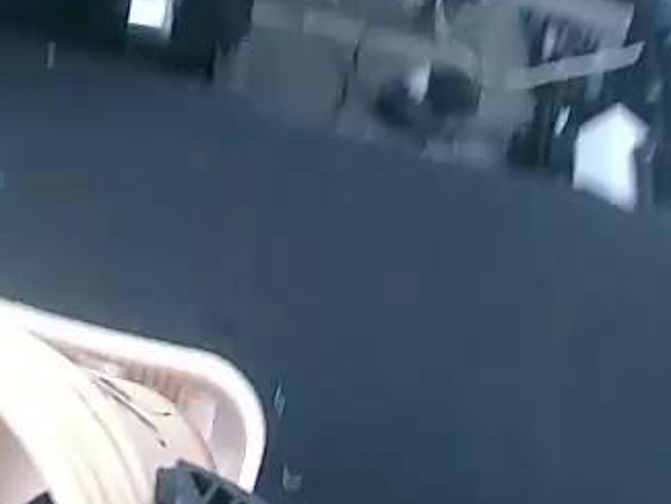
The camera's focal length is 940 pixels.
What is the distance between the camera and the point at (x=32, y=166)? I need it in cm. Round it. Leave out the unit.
41

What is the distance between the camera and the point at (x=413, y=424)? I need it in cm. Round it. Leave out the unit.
38

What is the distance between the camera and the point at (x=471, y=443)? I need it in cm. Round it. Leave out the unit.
38

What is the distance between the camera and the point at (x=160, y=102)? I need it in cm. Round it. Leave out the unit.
44

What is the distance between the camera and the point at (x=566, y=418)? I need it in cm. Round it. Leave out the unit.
39

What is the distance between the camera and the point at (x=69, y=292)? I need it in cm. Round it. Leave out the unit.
38

